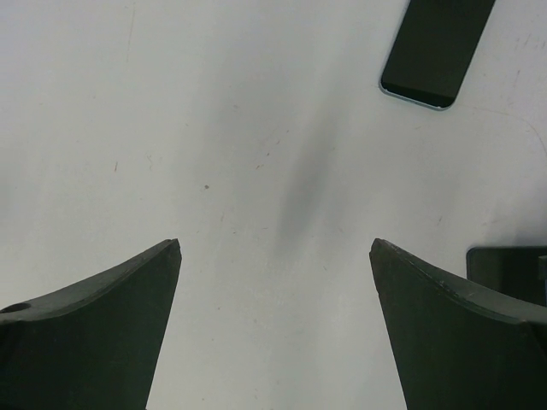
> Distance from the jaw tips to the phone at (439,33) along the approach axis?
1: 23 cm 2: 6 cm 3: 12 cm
1
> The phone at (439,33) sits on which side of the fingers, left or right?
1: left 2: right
2
